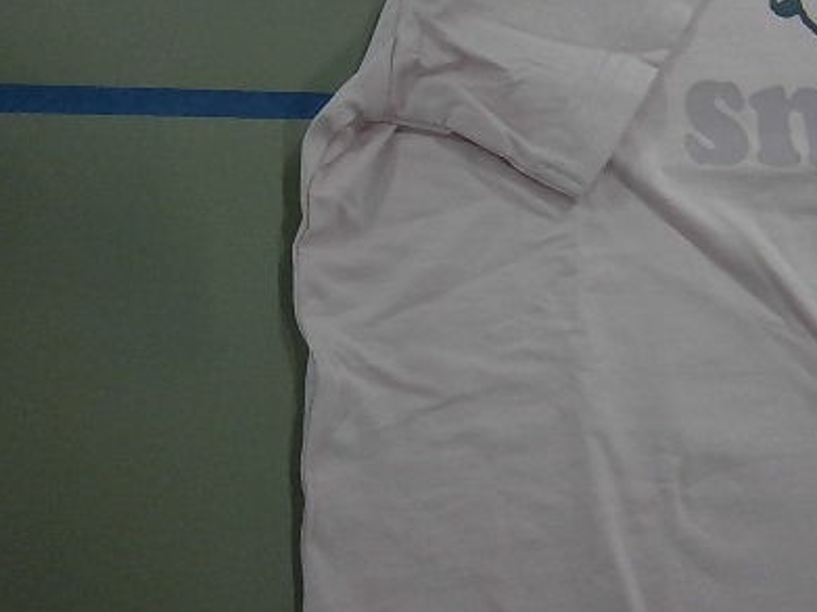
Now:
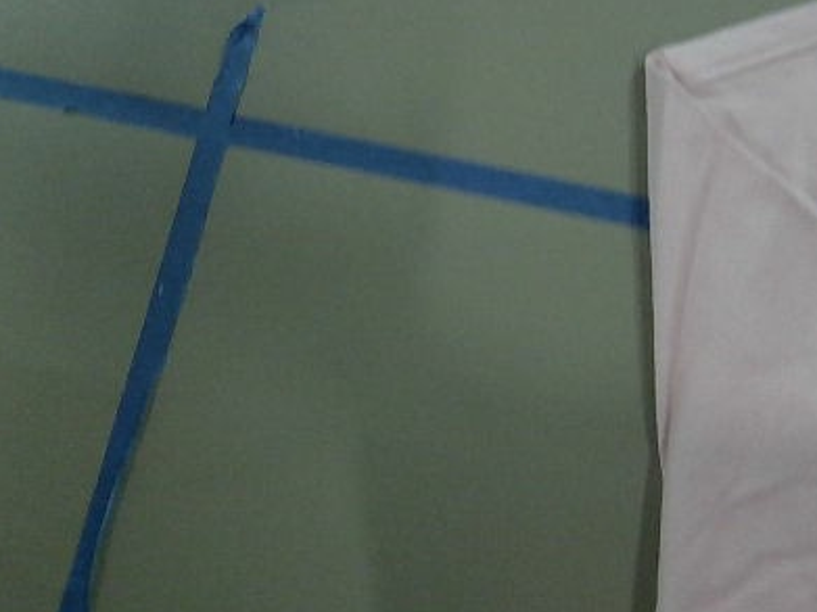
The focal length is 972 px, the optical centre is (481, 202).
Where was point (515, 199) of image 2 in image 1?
[190, 114]
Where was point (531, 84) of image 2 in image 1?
[186, 11]
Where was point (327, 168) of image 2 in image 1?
[3, 115]
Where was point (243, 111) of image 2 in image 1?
out of view
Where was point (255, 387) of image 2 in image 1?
out of view
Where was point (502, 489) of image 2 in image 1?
[226, 362]
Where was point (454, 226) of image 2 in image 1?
[138, 147]
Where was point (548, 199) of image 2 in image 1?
[220, 109]
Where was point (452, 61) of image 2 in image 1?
[107, 0]
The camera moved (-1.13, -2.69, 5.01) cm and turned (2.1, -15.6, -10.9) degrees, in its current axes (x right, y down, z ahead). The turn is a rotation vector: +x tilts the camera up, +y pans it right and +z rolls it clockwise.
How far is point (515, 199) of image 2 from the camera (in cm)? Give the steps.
Same point in image 1: (190, 114)
Lens distortion: small
With the camera's turn undone = (190, 114) rotated by (-2.1, 15.6, 10.9) degrees = (479, 126)
Disparity in y = 126 - 199 = -73 px
Pixels from centre = 126 - 202 = -76 px
Depth = (focal length · move down - pixels from centre · move ahead) / disparity = (972 · (-2.69) - (-76) · 5.01) / (-73) = (-2614.68 - (-380.76)) / (-73) = -2233.92 / (-73) = 30.6 cm
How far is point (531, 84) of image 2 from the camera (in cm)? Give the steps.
Same point in image 1: (186, 11)
Lens distortion: small
With the camera's turn undone = (186, 11) rotated by (-2.1, 15.6, 10.9) degrees = (494, 29)
Disparity in y = 29 - 84 = -55 px
Pixels from centre = 29 - 202 = -173 px
Depth = (focal length · move down - pixels from centre · move ahead) / disparity = (972 · (-2.69) - (-173) · 5.01) / (-55) = (-2614.68 - (-866.73)) / (-55) = -1747.95 / (-55) = 31.8 cm
